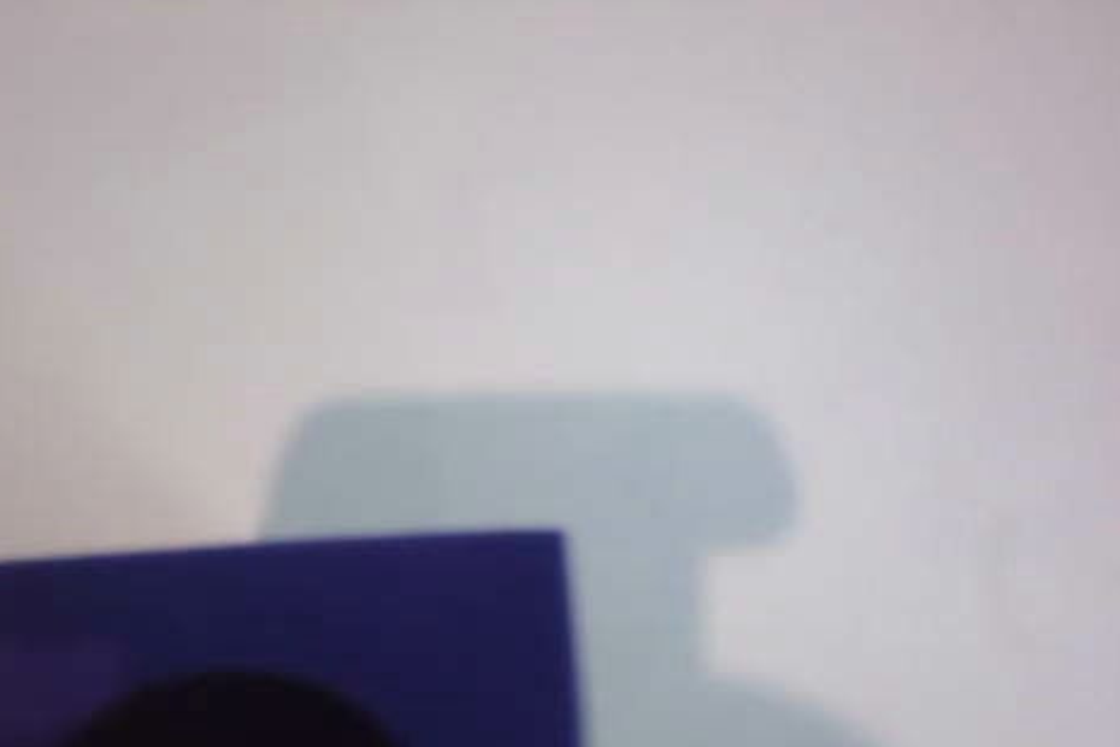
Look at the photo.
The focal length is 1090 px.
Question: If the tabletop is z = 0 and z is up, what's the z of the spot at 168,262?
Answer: 0.0 centimetres

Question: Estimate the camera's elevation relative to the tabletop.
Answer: 18.1 centimetres

